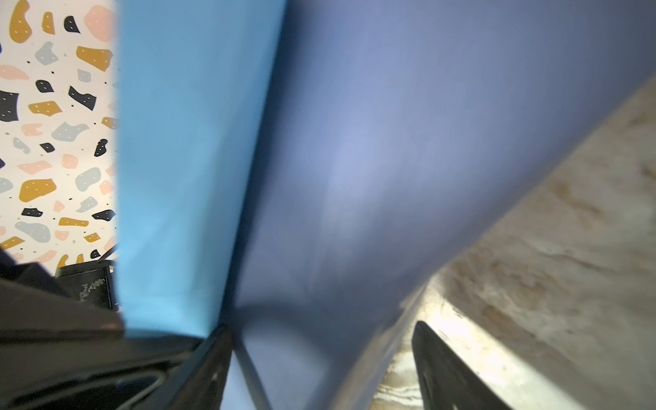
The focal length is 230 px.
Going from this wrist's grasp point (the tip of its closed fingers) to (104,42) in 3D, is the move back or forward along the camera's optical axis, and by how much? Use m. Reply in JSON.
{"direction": "forward", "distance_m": 0.375}

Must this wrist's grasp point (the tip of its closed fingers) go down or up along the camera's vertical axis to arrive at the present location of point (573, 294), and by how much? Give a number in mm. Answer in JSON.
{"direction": "up", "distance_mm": 20}

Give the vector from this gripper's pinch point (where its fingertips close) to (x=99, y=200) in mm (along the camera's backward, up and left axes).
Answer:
(-484, 57, 564)

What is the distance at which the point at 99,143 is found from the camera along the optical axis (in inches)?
20.92

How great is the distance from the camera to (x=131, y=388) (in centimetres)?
8.2

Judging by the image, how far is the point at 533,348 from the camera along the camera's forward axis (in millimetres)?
89

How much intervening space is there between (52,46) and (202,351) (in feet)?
2.19

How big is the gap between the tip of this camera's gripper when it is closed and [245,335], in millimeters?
30

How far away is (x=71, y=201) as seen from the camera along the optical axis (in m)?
0.54

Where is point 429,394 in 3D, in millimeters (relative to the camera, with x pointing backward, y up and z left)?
(-82, -64, -38)

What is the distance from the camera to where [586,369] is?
0.262 feet

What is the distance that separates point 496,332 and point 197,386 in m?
0.11

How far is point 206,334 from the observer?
88mm

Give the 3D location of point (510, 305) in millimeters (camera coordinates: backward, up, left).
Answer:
(-92, -39, -75)

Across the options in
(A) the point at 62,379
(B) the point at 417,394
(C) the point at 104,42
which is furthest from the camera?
(C) the point at 104,42

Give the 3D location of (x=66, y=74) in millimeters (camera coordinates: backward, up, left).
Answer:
(-455, 238, 510)

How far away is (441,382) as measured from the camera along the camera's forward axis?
7.3cm

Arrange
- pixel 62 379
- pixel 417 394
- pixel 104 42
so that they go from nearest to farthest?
1. pixel 62 379
2. pixel 417 394
3. pixel 104 42

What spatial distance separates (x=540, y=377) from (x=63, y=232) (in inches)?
33.76

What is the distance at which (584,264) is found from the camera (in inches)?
3.07

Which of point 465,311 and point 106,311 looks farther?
point 465,311

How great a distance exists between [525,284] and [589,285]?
0.65 inches

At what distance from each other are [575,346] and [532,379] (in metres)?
0.02

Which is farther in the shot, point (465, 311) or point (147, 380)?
point (465, 311)

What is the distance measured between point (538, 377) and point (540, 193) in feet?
0.22

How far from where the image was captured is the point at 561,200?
0.08m

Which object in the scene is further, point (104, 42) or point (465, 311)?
point (104, 42)
